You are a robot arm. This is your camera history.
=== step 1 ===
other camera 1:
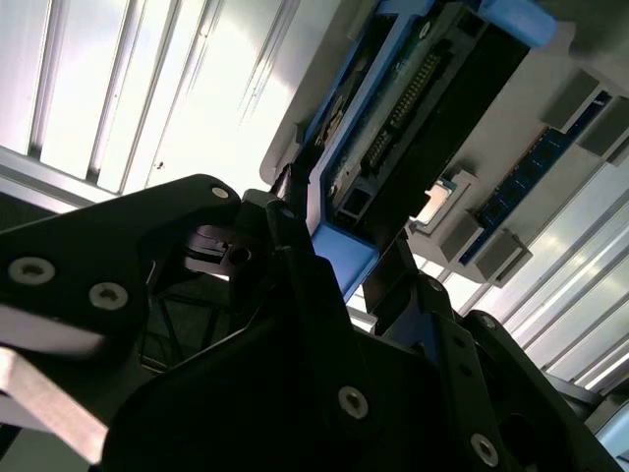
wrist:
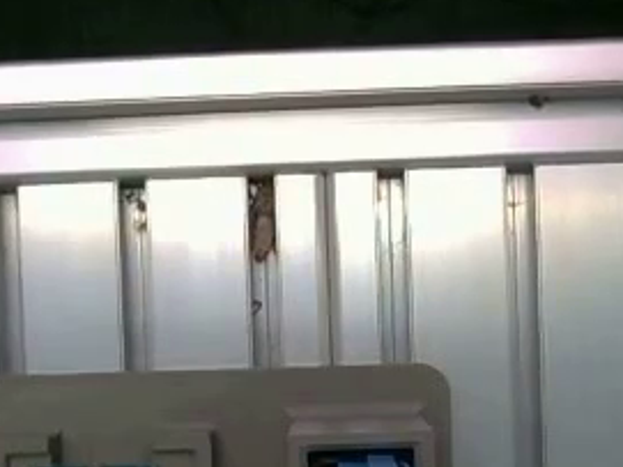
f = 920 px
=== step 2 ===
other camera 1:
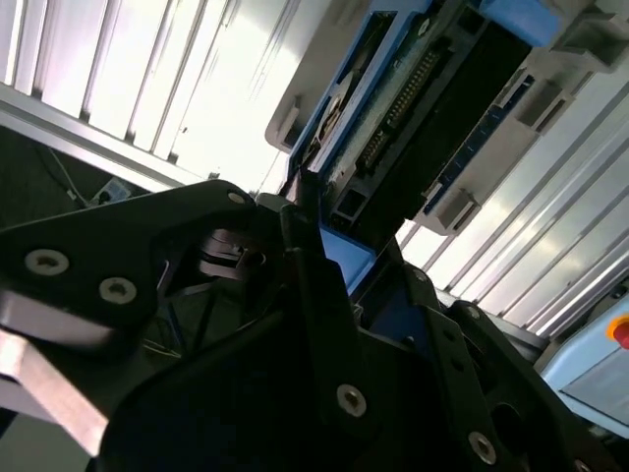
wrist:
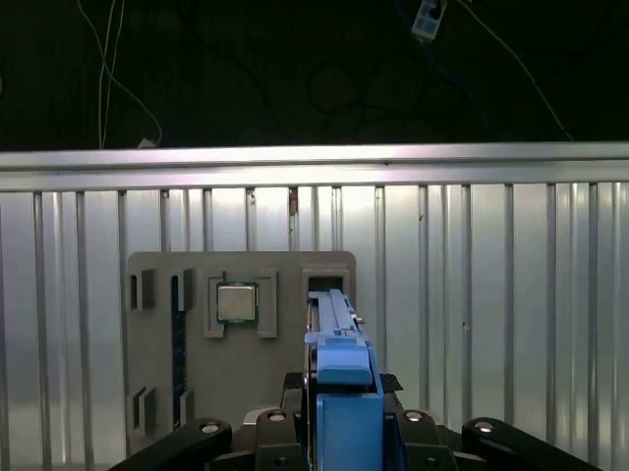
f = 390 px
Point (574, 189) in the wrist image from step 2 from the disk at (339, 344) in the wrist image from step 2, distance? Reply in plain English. As the crow flies, point (574, 189) in the wrist image from step 2 to the disk at (339, 344) in the wrist image from step 2 is 335 mm.
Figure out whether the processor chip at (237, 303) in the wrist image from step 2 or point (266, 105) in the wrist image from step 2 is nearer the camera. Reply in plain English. Of point (266, 105) in the wrist image from step 2 and the processor chip at (237, 303) in the wrist image from step 2, the camera is closer to the processor chip at (237, 303) in the wrist image from step 2.
